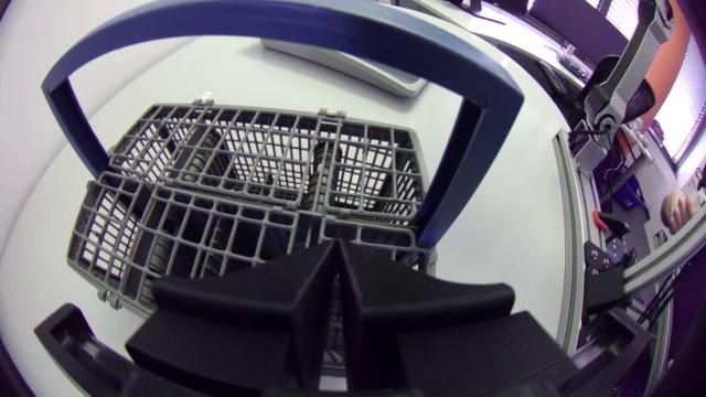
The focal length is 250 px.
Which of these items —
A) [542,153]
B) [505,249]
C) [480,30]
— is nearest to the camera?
[505,249]

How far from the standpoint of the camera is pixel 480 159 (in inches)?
2.95

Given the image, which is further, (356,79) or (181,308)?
(356,79)

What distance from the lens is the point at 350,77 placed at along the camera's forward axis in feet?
1.332

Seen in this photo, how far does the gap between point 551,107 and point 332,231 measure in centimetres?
72.0

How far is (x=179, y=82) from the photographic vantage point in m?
0.378

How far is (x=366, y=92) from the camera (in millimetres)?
386

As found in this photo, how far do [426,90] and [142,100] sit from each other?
0.533 metres

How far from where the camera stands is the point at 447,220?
0.103m

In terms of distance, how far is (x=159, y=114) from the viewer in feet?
0.517

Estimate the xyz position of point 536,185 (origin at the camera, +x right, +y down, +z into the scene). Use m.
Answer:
(0.309, 0.009, 0.311)

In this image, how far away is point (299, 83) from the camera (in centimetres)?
38.5

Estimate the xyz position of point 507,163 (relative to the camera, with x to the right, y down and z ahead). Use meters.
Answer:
(0.258, -0.025, 0.329)

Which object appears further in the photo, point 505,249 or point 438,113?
point 438,113

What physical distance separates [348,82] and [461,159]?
0.358 meters

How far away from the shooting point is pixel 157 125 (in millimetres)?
156

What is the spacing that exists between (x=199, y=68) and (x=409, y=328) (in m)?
0.534

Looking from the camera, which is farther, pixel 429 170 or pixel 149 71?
pixel 149 71

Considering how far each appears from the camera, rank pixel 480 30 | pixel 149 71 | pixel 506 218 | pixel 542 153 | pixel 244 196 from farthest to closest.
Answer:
pixel 480 30 > pixel 149 71 > pixel 542 153 > pixel 506 218 > pixel 244 196

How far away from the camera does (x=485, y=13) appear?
105.0 cm

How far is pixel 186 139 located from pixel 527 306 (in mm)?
372

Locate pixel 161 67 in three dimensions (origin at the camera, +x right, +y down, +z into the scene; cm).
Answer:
(-40.7, -25.2, 41.2)

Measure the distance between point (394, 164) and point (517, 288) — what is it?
0.227 m
